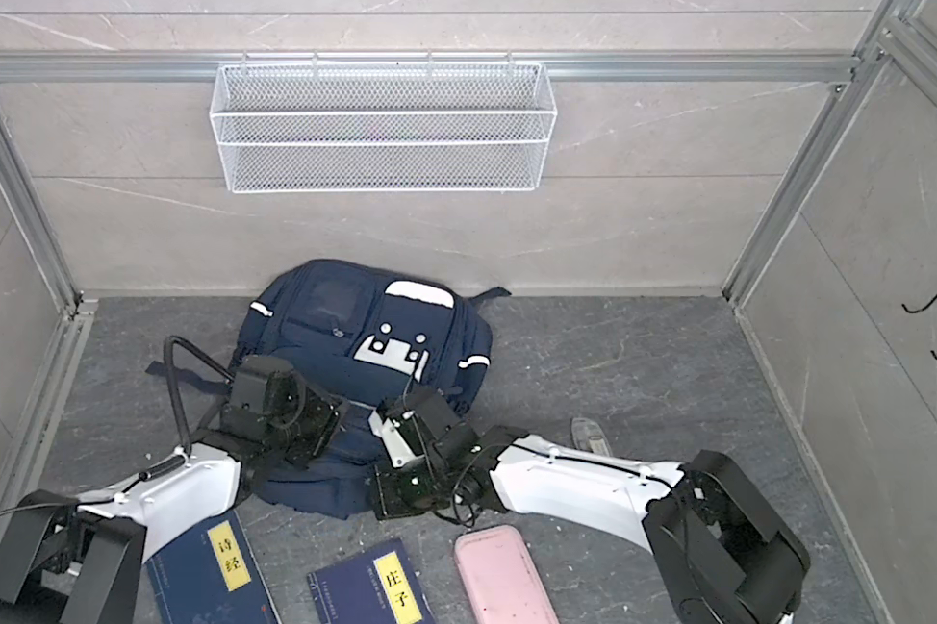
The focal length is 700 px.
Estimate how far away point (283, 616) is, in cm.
87.2
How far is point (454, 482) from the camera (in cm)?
70.1
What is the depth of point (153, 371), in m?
1.128
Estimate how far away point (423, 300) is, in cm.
114.0
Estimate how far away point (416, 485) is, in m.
0.803
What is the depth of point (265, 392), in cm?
73.7
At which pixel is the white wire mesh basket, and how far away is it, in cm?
(417, 136), 90.1 cm
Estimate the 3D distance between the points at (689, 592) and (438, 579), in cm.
42.9
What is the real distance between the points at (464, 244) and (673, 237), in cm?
35.2
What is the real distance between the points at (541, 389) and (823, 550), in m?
0.429
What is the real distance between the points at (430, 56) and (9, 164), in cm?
63.1
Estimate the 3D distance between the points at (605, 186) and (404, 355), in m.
0.413
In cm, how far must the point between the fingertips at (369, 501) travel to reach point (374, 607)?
13.2
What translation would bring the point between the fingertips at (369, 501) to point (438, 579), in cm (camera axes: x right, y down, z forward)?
8.8, 9.7, -2.0
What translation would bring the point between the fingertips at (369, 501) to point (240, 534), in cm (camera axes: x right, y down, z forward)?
-17.1, 4.4, 0.1
